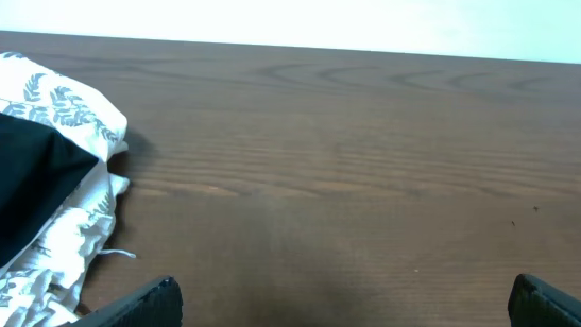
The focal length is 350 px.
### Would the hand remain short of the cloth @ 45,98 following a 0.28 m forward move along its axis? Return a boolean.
False

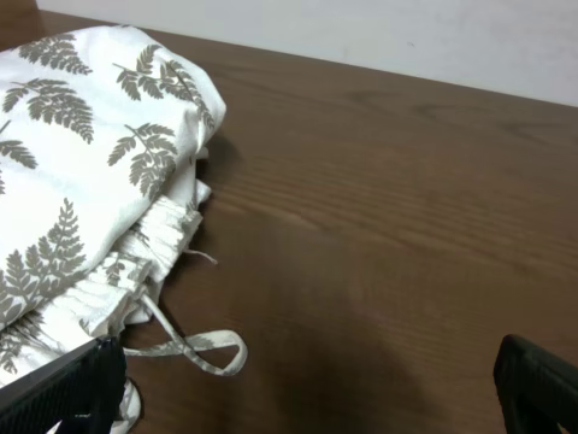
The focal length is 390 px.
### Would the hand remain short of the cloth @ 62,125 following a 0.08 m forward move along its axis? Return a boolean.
True

